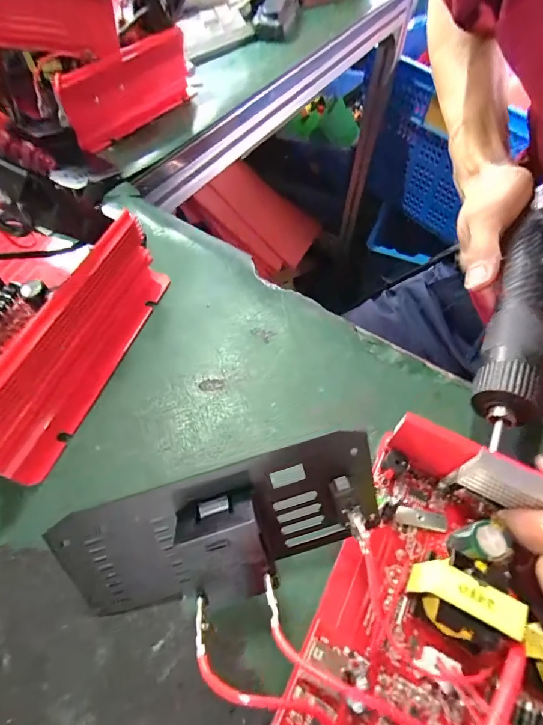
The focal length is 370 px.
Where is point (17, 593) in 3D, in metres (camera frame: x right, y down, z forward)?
(-0.120, 0.109, 0.177)

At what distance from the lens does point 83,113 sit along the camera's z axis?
344 mm

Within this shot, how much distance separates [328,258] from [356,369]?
954mm

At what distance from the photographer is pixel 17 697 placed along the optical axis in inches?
6.19

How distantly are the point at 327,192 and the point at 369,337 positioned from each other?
0.895 m

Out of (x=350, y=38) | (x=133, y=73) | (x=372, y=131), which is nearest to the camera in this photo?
(x=133, y=73)

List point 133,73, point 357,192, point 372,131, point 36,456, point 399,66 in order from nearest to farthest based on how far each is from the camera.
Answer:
point 36,456 → point 133,73 → point 399,66 → point 372,131 → point 357,192

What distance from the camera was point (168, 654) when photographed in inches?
6.55

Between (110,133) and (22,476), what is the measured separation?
35.3 cm

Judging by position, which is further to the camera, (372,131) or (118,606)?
(372,131)

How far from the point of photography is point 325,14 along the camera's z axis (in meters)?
0.563

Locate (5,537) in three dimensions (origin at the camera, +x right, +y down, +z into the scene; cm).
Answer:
(-13.5, 8.9, 18.9)

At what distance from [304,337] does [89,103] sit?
0.310 meters

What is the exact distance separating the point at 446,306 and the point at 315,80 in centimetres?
37.5

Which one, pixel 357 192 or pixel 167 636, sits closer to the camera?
pixel 167 636

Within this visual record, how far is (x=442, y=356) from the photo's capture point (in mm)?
417

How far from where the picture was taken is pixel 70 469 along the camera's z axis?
208mm

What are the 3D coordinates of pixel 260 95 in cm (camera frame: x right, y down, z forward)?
(-1.3, -31.2, 43.8)

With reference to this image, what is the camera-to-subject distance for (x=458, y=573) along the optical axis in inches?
5.67

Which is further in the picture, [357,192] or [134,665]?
[357,192]

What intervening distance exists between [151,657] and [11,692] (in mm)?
58

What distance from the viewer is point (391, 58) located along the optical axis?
74.0cm

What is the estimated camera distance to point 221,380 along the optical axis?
0.242 m
